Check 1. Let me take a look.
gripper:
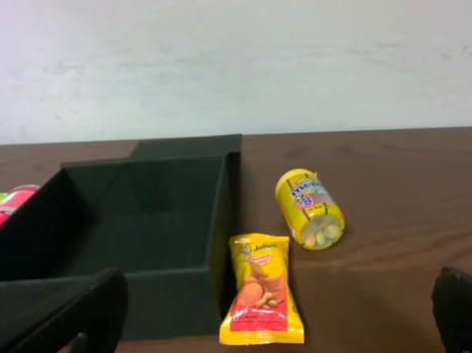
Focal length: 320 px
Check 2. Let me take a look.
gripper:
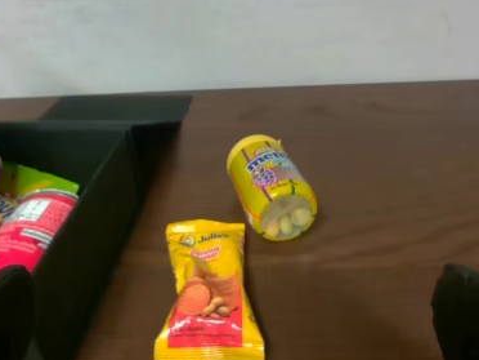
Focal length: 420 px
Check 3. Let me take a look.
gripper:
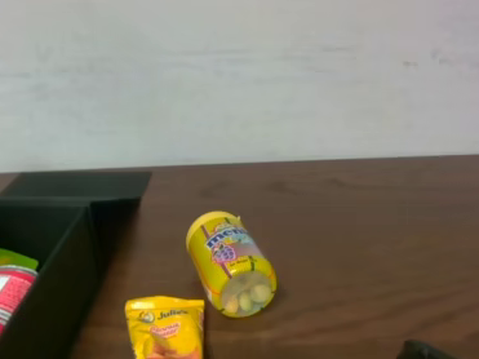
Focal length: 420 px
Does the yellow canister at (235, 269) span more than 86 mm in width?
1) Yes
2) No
2
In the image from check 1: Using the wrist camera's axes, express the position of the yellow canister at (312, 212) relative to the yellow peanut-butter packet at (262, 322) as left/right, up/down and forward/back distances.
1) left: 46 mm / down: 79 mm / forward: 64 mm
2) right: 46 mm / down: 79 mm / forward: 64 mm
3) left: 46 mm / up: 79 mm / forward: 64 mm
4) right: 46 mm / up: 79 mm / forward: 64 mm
4
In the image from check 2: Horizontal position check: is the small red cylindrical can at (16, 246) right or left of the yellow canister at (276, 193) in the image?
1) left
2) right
1
